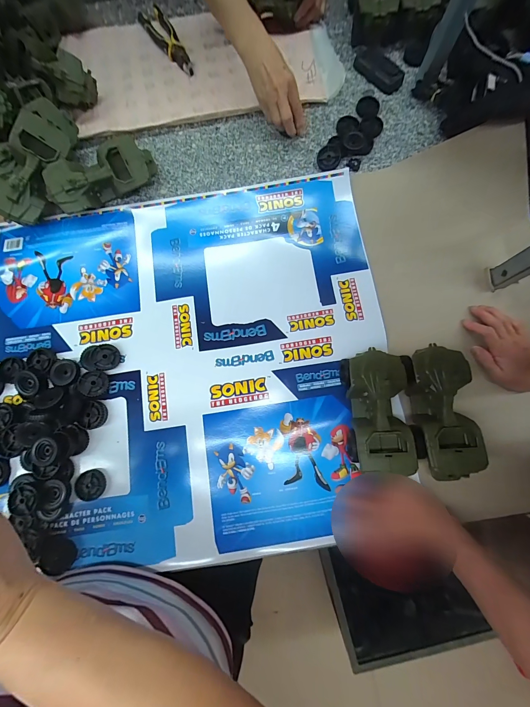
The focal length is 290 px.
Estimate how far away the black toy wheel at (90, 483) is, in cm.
45.3
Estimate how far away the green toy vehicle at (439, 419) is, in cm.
43.0
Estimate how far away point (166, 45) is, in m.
0.614
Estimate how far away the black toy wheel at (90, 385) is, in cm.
47.0
